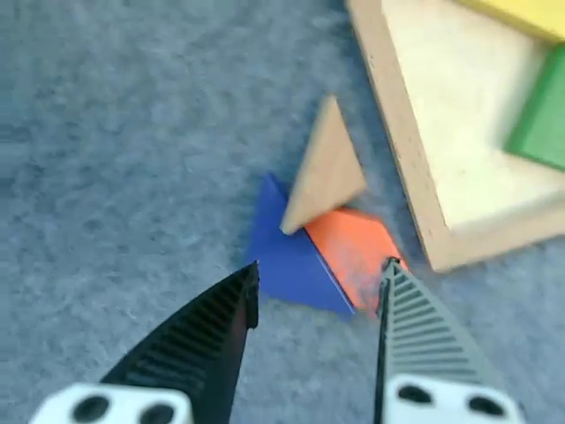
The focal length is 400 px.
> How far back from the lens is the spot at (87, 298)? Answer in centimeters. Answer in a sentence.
The range from the camera to the spot at (87, 298) is 17.3 centimeters.
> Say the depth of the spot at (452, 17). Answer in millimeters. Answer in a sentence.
From the lens, the spot at (452, 17) is about 129 millimeters away.
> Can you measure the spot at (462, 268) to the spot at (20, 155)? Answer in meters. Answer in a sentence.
The real-world distance between the spot at (462, 268) and the spot at (20, 155) is approximately 0.178 meters.
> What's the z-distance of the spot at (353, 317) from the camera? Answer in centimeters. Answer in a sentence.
The range from the camera to the spot at (353, 317) is 16.6 centimeters.
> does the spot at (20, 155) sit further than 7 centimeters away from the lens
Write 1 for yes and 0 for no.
1
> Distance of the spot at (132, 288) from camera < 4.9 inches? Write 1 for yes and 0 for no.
0
